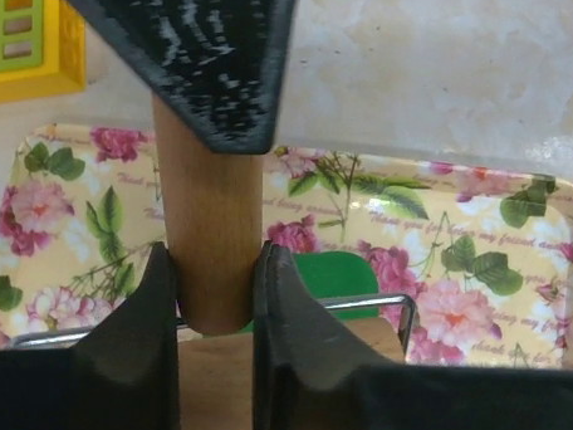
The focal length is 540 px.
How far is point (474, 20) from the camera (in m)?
0.280
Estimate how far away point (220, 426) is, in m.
0.144
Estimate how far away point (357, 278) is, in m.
0.261
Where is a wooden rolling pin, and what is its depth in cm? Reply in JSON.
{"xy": [210, 181], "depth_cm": 11.2}
